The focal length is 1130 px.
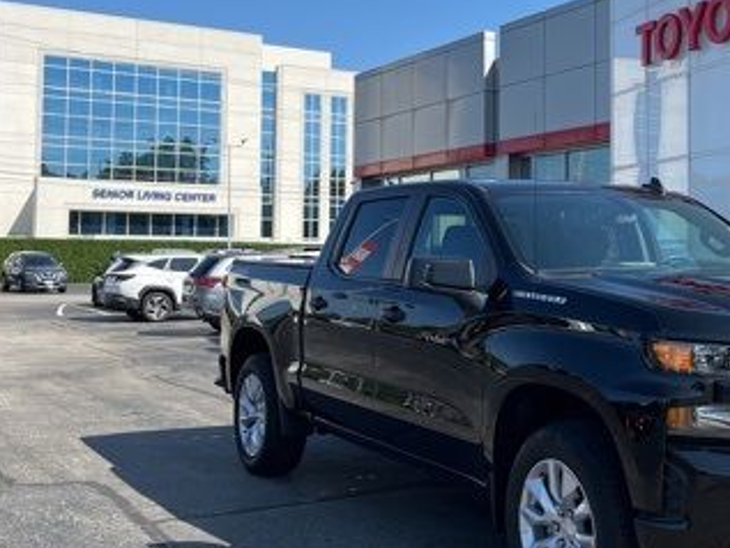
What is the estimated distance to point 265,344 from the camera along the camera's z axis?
793 cm

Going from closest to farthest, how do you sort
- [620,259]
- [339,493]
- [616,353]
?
[616,353] → [620,259] → [339,493]

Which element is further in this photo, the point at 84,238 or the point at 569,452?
the point at 84,238

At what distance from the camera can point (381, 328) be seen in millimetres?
6287

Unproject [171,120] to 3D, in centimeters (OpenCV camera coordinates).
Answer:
(-1287, -1035, 7772)

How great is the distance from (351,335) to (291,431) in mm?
1308

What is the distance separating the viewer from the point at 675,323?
4.26 meters

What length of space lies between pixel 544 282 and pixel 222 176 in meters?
75.4

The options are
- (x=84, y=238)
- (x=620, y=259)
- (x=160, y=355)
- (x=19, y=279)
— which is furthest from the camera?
(x=84, y=238)

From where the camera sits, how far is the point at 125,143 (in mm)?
76016

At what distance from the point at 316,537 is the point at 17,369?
33.7 feet

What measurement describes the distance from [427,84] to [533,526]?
24.5 m

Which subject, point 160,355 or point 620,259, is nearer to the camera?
point 620,259

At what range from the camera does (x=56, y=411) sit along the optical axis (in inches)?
455

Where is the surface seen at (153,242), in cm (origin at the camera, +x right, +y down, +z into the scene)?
(-1161, -179, 6467)

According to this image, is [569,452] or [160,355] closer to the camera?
[569,452]

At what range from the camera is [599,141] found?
21831 millimetres

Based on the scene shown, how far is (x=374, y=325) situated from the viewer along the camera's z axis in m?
6.37

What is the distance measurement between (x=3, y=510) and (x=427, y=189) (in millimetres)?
3202

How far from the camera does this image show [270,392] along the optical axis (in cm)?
783

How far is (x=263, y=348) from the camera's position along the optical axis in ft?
26.4

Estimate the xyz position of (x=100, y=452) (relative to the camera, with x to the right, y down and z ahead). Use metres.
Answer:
(-2.02, 1.37, 9.17)

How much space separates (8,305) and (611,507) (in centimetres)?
3306
